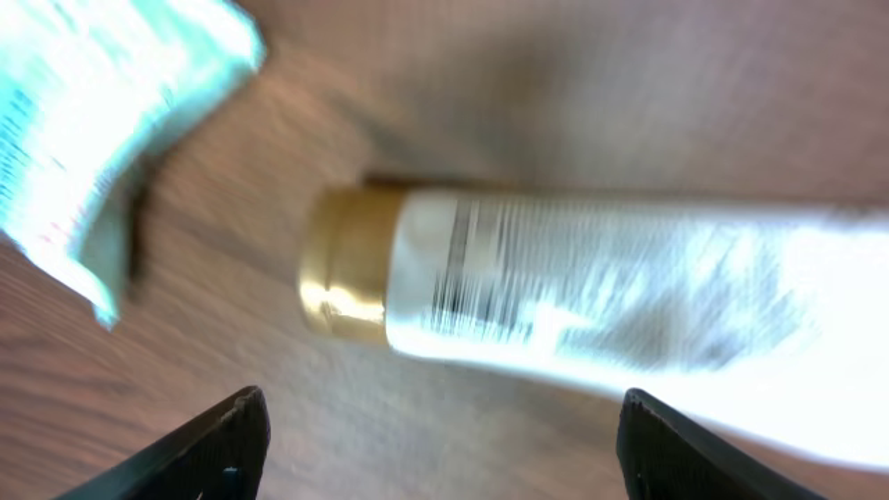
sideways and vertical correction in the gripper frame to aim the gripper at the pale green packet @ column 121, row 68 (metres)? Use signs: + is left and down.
[0.09, -0.06]
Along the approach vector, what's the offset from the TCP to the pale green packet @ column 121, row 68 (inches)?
3
